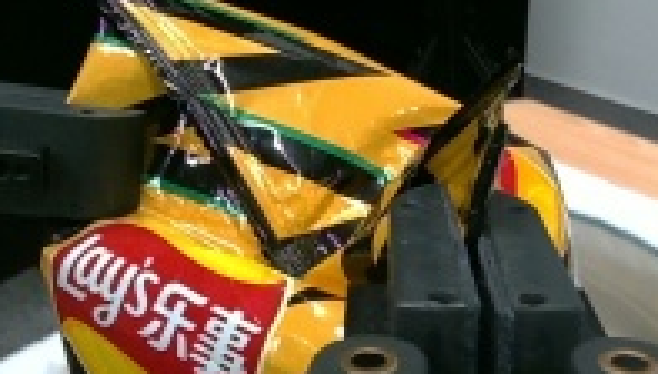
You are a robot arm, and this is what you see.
Need to know the nearer one: the spot at pixel (586, 101) or the spot at pixel (329, 25).
spot at pixel (329, 25)

Could you estimate how far the spot at pixel (392, 25) is from the camera (cm)?
154.6

dist the spot at pixel (586, 101) to the spot at pixel (392, 25) (cm)?
51.9

the spot at pixel (629, 225) vs the spot at pixel (172, 225), which is further away
spot at pixel (629, 225)

